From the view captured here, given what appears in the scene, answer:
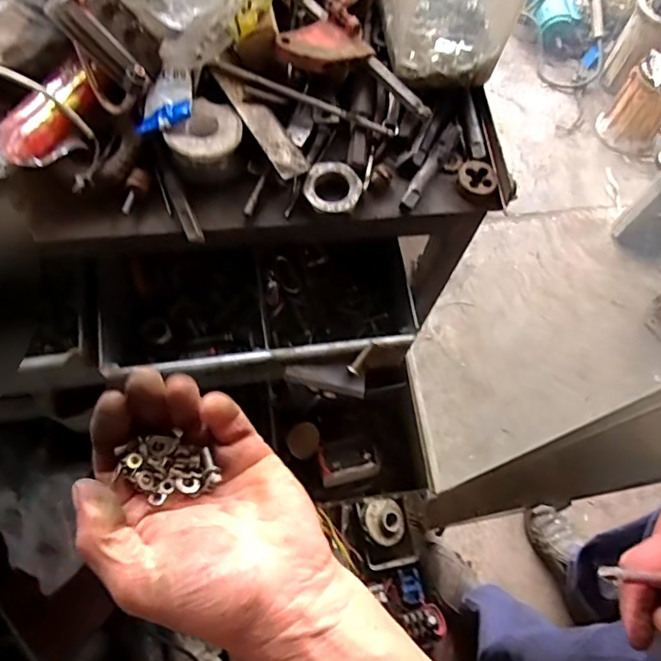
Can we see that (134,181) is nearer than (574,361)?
Yes

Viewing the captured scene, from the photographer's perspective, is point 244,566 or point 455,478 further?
point 455,478

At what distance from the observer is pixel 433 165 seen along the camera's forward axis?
382 mm

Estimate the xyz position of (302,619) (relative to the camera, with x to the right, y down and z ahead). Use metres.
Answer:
(-0.013, 0.132, 0.241)

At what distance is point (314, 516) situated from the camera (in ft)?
0.879

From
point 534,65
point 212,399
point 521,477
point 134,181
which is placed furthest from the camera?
point 534,65

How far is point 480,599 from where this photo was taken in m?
1.014

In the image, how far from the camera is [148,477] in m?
0.270

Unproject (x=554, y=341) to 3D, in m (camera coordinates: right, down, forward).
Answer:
(0.577, 0.029, 1.362)

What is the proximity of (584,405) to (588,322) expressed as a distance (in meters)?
0.228

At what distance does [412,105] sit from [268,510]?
29.3cm

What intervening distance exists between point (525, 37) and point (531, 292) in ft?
2.958

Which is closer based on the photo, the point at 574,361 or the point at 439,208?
the point at 439,208

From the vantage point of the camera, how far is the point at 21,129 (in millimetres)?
332

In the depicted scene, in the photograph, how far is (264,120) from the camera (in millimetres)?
371

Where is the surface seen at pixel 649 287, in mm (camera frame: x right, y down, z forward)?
(843, -115, 1401)

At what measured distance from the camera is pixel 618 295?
1405 mm

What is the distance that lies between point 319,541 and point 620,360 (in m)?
1.293

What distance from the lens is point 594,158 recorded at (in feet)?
5.175

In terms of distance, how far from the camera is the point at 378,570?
112.0cm

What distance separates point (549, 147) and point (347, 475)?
136.4cm

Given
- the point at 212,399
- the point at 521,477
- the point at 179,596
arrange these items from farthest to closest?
the point at 521,477, the point at 212,399, the point at 179,596

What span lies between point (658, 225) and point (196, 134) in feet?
4.619
